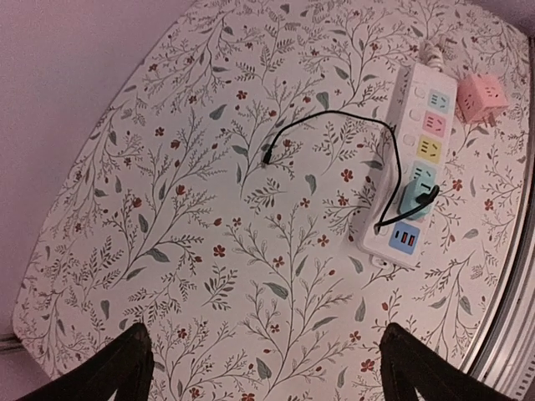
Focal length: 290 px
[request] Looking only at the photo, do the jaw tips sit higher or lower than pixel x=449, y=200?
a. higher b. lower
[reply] b
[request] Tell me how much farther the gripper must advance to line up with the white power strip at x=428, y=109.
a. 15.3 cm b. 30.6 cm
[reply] b
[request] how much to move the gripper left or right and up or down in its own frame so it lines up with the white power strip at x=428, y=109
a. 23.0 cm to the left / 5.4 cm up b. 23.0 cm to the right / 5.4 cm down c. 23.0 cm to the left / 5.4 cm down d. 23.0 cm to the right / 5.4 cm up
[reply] d
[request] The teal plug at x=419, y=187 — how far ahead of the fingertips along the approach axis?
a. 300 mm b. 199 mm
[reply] b
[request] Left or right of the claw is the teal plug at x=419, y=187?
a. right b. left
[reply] a
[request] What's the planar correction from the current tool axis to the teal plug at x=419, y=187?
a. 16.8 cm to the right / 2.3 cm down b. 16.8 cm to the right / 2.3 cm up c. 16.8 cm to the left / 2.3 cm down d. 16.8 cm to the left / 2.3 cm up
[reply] a
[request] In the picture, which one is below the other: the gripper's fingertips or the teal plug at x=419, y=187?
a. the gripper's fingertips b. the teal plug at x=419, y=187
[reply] a
